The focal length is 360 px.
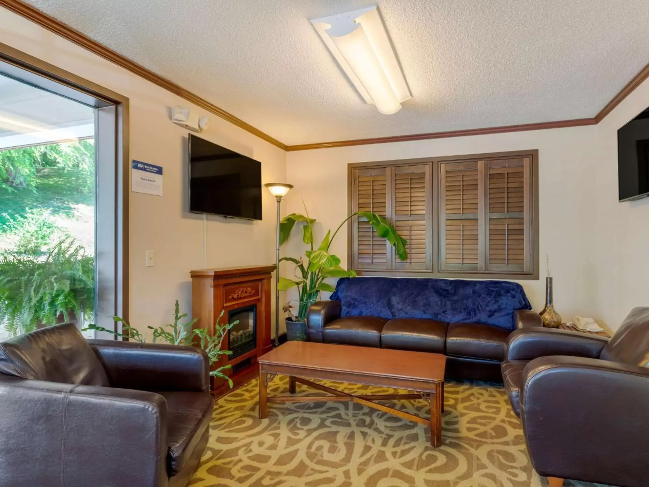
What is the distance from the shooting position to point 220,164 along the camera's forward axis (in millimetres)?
3360

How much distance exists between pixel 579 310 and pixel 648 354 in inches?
85.3

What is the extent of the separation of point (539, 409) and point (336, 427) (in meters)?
1.26

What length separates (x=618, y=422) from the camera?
1.54 m

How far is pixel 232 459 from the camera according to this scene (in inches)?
80.4

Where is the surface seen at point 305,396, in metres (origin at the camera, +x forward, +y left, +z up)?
(2.61, 0.14, -1.10)

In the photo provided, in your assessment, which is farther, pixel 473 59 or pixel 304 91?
pixel 304 91

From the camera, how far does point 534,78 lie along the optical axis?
2704mm

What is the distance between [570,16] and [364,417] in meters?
2.75

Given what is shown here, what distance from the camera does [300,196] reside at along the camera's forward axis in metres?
4.66

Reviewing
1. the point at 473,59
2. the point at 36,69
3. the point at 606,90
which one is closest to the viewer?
the point at 36,69

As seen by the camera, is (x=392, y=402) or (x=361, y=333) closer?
(x=392, y=402)

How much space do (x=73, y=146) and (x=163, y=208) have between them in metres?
0.68

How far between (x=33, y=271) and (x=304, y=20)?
2.12 meters

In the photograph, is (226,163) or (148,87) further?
(226,163)

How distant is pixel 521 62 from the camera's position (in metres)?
2.47

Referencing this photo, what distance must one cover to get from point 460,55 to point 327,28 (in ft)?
3.14

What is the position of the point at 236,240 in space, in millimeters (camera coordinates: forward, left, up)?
(3733, 897, 33)

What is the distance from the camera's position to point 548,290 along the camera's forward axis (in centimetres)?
327

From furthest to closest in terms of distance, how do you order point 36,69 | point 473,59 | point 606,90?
point 606,90 → point 473,59 → point 36,69

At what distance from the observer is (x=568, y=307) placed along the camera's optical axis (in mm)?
3653

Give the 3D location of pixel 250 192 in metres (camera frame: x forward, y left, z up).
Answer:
(3.81, 0.77, 0.53)

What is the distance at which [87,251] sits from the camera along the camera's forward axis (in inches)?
97.4
